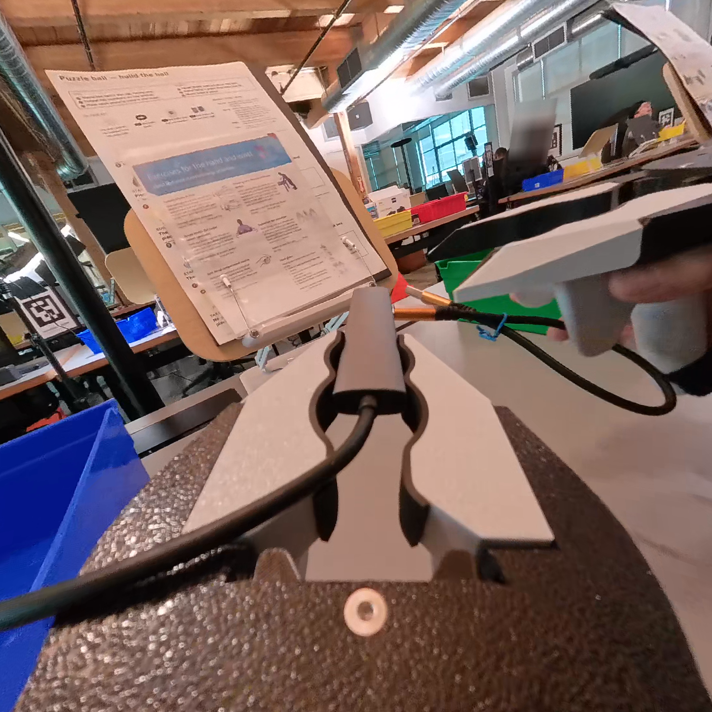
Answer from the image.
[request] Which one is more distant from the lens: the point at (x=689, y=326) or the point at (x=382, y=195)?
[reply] point at (x=382, y=195)
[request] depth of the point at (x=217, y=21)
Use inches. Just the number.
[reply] 173.7
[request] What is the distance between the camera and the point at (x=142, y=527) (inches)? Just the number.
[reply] 2.6
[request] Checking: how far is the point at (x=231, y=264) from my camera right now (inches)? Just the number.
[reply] 19.1
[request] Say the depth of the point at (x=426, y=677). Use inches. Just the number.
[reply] 1.6
